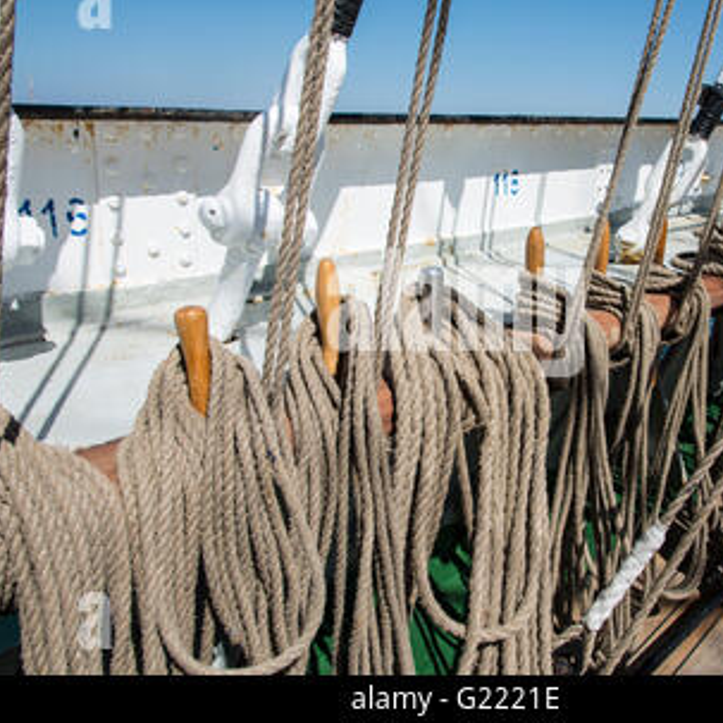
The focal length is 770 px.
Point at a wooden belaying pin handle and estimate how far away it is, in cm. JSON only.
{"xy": [328, 313], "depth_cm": 111.0}
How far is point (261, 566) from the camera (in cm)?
104.1
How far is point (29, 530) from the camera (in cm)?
86.9
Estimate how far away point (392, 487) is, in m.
1.097
